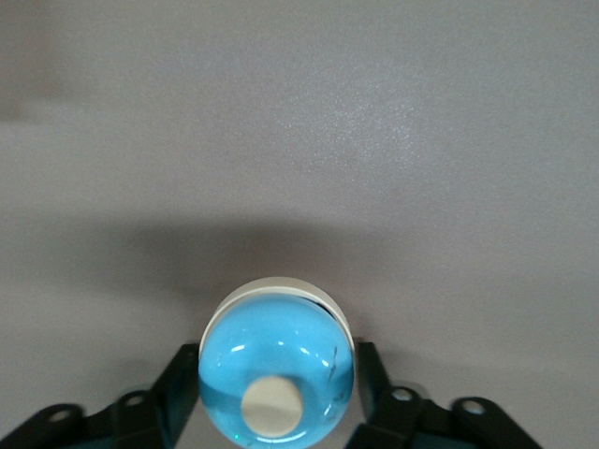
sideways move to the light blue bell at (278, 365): Right 0.3 cm
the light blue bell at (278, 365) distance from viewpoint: 11.6 cm
